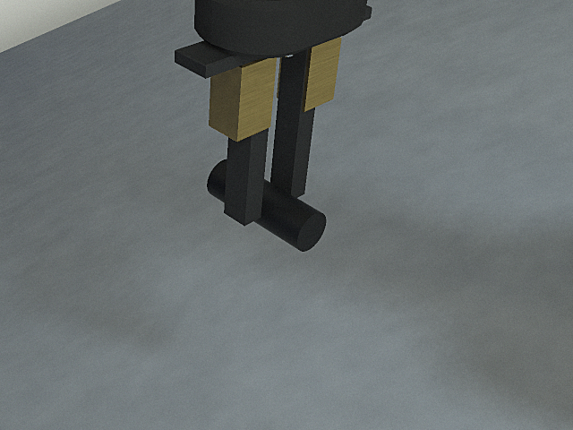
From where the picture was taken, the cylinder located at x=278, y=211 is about 406 millimetres away.
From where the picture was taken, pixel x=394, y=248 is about 710 millimetres away.
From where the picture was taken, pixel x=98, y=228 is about 1086 millimetres away.
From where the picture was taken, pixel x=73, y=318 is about 857 millimetres away.
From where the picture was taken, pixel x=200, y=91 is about 1571 millimetres away.
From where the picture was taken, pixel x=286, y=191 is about 425 millimetres away.
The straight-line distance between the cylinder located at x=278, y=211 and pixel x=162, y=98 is 1293 millimetres.
